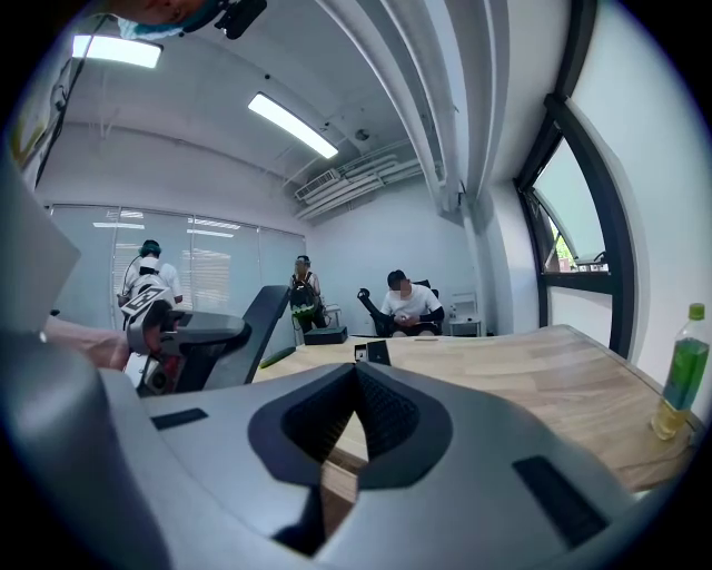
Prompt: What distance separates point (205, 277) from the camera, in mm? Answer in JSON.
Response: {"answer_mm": 1998}

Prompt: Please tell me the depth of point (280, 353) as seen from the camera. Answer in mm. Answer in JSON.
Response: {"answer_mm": 786}

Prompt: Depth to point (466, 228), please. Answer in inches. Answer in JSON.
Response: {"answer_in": 72.6}

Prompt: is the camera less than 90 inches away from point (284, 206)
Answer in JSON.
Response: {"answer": false}

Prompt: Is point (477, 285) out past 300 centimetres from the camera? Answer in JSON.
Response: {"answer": false}

